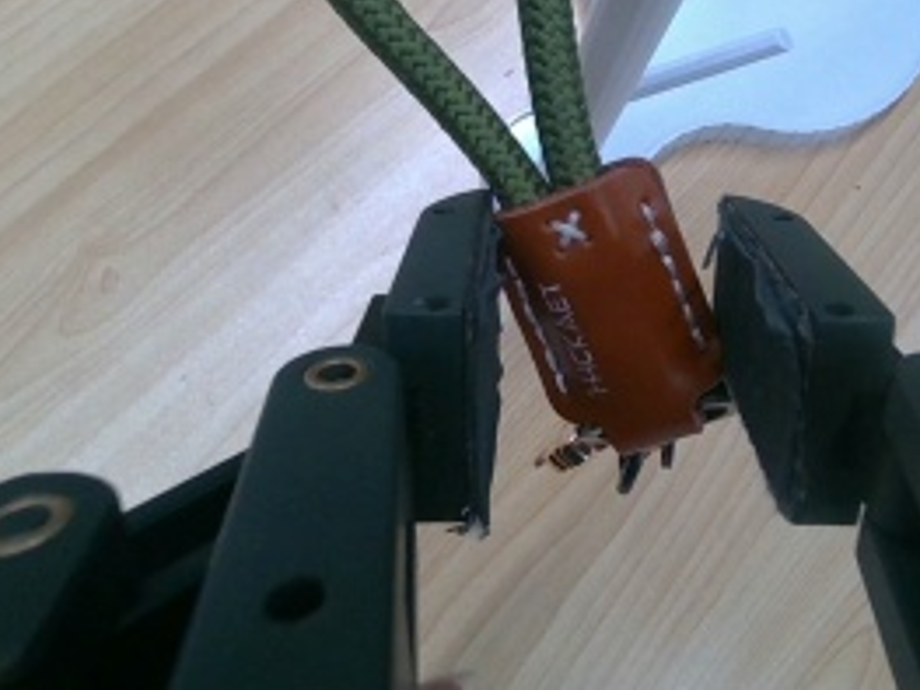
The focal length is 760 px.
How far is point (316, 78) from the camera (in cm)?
30.2
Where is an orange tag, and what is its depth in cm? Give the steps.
Location: (606, 302)
Edges: (567, 192), (661, 441)
Apparent size = √((661 − 567)² + (441 − 192)²) = 266 px
Physical size ≈ 3.8 cm
Distance = focal length × physical size / apparent size = 760 × 3.8 / 266 = 10.9 cm
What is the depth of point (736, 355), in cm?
10.2
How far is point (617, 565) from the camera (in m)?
0.28
